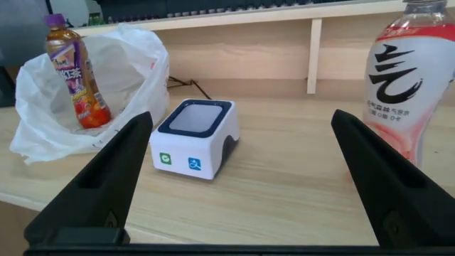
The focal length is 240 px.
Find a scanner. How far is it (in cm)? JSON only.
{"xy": [195, 135], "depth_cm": 30.3}
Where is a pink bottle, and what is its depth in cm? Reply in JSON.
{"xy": [408, 92], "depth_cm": 19.8}
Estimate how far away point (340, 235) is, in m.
0.23
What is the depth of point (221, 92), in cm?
59.1
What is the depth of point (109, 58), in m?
0.53
